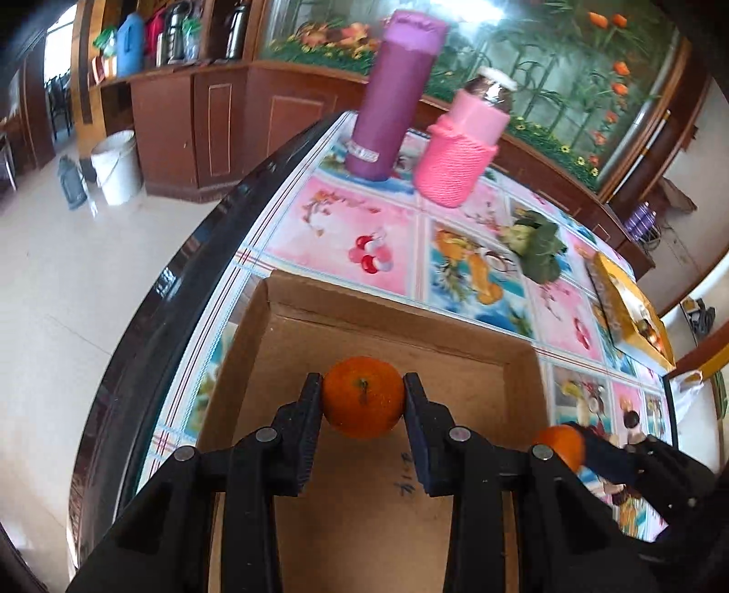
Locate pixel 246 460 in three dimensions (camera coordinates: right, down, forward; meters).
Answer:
(-0.033, 0.043, 0.065)

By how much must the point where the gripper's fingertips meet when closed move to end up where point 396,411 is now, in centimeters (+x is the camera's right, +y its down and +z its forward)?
(1.4, 0.7, -2.3)

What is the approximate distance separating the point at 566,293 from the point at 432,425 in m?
0.353

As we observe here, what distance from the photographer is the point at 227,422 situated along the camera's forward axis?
0.423 feet

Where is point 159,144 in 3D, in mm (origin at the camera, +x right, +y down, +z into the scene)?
(-987, -788, 915)

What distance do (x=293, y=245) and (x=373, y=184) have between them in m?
0.148

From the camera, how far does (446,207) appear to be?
332 millimetres

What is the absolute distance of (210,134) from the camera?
3.161 ft

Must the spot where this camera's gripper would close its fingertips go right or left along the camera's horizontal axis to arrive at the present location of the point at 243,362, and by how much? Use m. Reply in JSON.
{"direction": "left", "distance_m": 0.068}

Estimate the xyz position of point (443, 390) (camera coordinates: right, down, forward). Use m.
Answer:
(0.057, 0.059, 0.187)

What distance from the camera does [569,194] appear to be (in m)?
1.014

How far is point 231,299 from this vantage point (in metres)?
0.183

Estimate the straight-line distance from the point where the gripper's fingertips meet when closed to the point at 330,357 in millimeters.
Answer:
54

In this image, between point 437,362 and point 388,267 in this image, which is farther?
point 388,267

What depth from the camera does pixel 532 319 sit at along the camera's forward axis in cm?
26.3

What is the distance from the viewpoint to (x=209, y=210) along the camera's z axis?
47.81 inches

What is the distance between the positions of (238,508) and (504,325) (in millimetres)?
257

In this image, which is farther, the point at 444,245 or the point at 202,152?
the point at 202,152

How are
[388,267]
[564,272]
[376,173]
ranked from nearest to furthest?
[388,267], [376,173], [564,272]

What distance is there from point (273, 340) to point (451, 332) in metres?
0.121

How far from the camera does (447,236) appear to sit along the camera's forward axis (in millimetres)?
296

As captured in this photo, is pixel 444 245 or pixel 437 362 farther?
pixel 444 245

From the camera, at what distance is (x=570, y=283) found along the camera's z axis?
33.6cm

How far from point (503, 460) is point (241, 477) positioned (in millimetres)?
74

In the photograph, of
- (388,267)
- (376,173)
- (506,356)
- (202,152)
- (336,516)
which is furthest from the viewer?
(202,152)

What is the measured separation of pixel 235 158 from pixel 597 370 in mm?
1528

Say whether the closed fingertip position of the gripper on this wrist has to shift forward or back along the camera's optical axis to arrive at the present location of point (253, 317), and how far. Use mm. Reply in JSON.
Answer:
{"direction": "forward", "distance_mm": 24}
